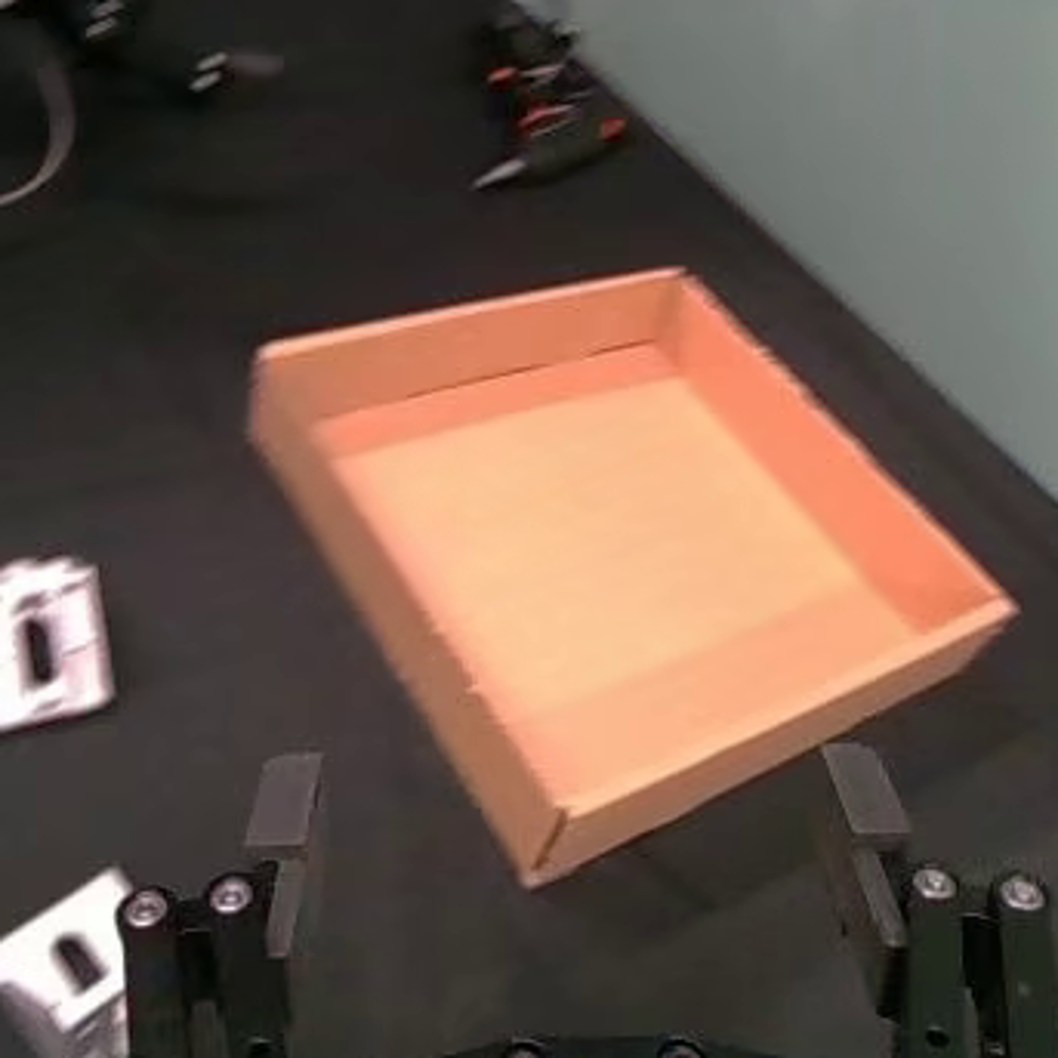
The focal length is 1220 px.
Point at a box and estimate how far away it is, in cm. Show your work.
Pixel: (627, 566)
Edges: (498, 300), (777, 763)
Span in pixels = sqrt((777 - 498)**2 + (763 - 300)**2) = 541 px
Real span ~ 20.5 cm
Depth = focal length * real span / span in pixels = 1220 * 20.5 / 541 = 46.2 cm
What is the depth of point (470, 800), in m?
0.362
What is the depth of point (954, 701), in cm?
44.2
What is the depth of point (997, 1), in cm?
82.4
